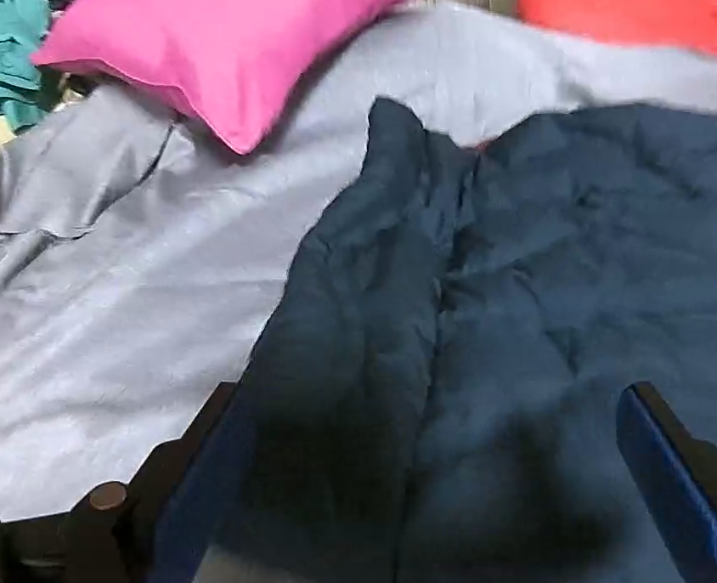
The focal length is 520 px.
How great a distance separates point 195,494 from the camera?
0.274 feet

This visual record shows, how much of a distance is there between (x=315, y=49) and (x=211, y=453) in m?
0.475

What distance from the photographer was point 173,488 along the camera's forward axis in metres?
0.079

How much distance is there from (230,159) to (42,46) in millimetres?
332

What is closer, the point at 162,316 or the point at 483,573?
the point at 483,573

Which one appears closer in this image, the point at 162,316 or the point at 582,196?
the point at 582,196

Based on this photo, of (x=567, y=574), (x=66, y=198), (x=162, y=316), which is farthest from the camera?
(x=66, y=198)

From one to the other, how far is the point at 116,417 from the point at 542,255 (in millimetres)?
251

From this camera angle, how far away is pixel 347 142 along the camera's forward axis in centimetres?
48.3

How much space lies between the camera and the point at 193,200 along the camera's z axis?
1.429ft

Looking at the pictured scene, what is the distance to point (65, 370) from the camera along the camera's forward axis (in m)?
0.321

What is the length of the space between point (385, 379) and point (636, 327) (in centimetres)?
10.2

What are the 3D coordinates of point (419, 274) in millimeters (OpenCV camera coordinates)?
(27, -8, 235)

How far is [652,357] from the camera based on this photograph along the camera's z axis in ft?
0.573

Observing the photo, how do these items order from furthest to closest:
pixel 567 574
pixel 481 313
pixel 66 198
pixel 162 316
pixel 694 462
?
pixel 66 198
pixel 162 316
pixel 481 313
pixel 567 574
pixel 694 462

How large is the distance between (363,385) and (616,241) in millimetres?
136

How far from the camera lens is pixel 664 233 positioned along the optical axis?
0.219 meters

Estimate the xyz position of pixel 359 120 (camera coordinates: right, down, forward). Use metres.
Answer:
(-0.001, -0.177, 0.525)

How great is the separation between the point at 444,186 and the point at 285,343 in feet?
0.431

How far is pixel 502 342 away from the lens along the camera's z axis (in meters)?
0.201

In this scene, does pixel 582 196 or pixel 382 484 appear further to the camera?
pixel 582 196

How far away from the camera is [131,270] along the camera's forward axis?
391 millimetres

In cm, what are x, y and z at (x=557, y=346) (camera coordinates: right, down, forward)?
(7.7, 2.2, 19.2)
